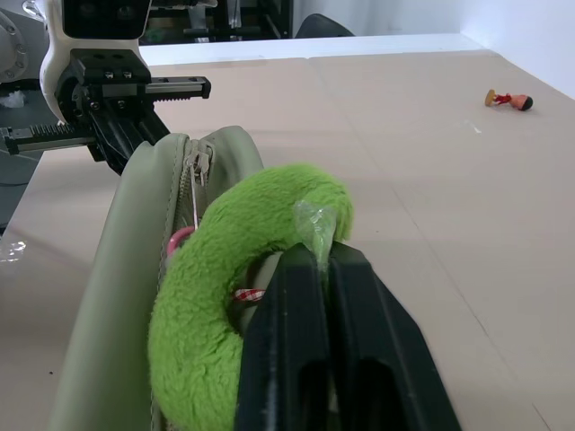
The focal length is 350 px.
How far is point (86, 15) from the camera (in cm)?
17.9
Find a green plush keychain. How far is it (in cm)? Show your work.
Pixel: (194, 347)
Endpoints: (162, 409), (308, 166)
Size in the image = √((308 - 162)² + (409 - 166)²) = 283 px
Real size ≈ 7.3 cm
Depth = focal length × real size / size in the image = 350 × 7.3 / 283 = 9.0 cm
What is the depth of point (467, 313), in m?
0.27
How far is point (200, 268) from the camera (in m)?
0.09
